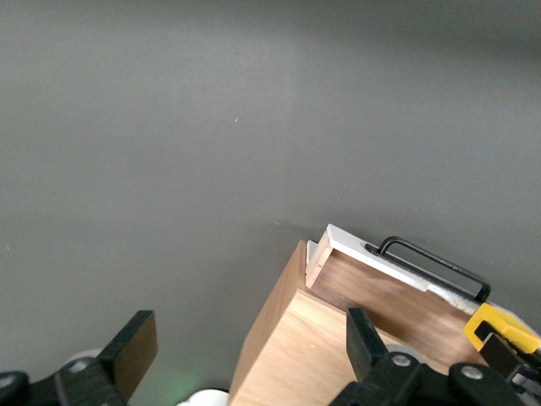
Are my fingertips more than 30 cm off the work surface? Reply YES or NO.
YES.
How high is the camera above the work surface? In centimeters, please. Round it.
Around 60 cm.
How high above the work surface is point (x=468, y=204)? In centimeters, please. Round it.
Around 0 cm.
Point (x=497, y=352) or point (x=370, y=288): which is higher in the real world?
Point (x=497, y=352).
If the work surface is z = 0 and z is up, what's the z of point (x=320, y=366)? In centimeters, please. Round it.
Around 21 cm.
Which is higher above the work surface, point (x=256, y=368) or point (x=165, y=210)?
Point (x=256, y=368).
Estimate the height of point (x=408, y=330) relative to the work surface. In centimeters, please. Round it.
Around 14 cm.
